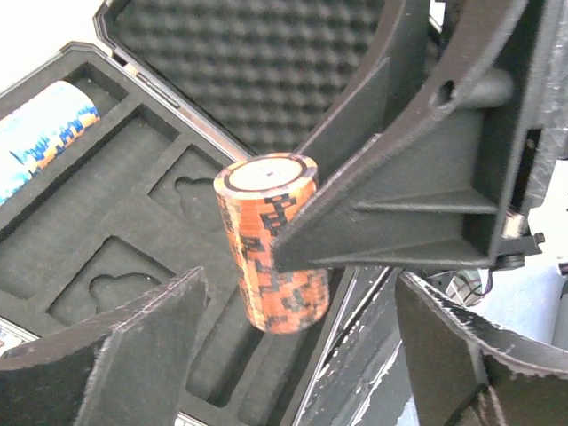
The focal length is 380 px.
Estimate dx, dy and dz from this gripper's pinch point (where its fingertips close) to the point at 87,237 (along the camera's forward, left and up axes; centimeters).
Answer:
(14.0, 14.7, 0.8)

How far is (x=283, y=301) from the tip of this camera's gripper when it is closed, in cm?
1.4

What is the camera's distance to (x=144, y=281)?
1.041 feet

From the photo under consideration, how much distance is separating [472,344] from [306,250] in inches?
2.89

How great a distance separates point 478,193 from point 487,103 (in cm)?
3.3

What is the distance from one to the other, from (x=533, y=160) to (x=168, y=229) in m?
0.26

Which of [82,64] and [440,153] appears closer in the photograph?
[440,153]

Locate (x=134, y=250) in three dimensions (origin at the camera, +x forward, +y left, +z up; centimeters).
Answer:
(30.8, 11.5, -2.9)

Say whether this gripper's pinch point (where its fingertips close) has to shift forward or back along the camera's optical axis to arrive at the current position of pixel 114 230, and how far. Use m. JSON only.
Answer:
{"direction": "forward", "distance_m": 0.150}

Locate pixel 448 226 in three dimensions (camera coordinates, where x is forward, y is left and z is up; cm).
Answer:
(14.2, -6.4, -0.5)

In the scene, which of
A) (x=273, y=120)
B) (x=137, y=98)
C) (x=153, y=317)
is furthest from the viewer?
(x=273, y=120)

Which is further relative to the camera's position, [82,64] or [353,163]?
[82,64]

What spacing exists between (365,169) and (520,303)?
2.015ft

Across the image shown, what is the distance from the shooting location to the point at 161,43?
1.160 feet

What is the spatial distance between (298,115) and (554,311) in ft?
1.96

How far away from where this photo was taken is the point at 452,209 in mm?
130

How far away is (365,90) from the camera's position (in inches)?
6.35

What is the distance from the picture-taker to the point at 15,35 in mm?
331

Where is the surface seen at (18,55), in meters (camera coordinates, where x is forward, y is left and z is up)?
(0.326, 0.212, 0.126)

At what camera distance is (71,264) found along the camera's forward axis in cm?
27.8

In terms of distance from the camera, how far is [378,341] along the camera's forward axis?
1.457ft

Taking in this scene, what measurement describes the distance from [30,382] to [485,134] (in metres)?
0.14

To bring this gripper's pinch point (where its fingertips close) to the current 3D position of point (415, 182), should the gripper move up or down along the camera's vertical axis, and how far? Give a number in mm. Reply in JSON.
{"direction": "up", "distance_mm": 36}

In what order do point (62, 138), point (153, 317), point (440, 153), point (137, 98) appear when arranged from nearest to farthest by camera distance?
point (153, 317) < point (440, 153) < point (62, 138) < point (137, 98)

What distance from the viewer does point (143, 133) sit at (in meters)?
0.35

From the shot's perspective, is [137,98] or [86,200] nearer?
[86,200]

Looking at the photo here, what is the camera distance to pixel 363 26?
35.2 centimetres
